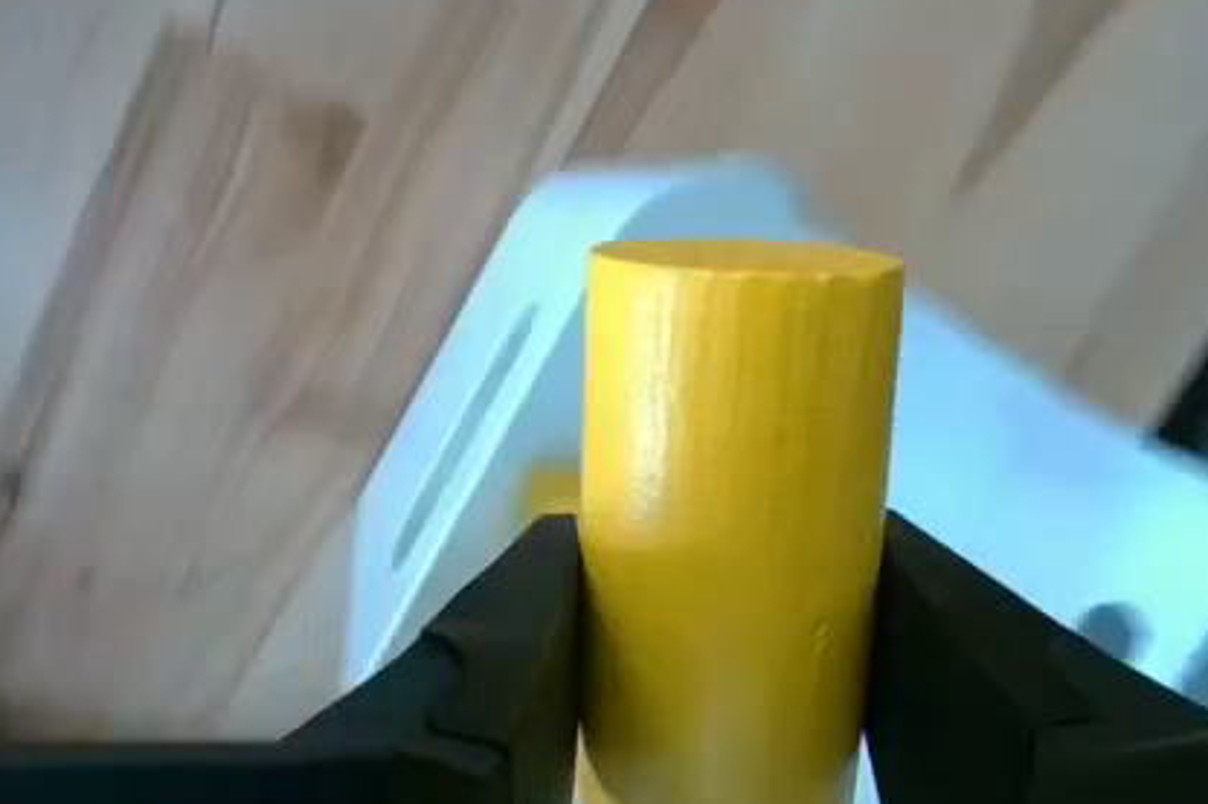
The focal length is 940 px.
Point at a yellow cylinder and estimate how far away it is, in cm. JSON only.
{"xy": [744, 332], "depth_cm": 7.8}
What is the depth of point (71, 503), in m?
0.218
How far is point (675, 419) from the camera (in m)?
0.081
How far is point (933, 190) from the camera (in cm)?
26.4
